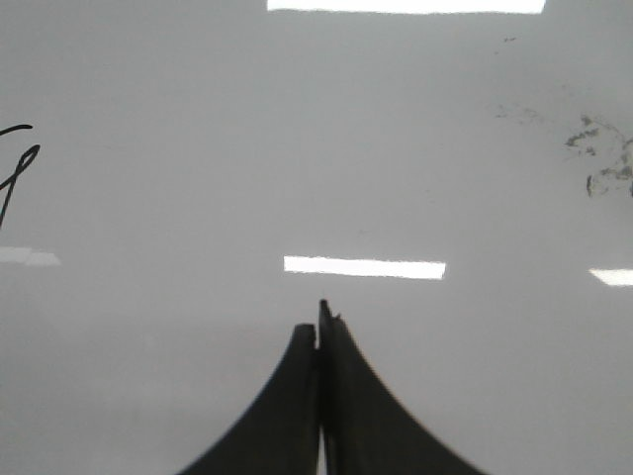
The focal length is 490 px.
The range from the camera to pixel [192, 288] is 337 mm.
The depth of pixel [431, 441] is 68 mm.
The estimated depth of pixel [213, 375] from the camera is 329 mm.
Of pixel [320, 365] and pixel [260, 316], the more remote from the camera is pixel [260, 316].
The depth of pixel [224, 364] is 330 mm.
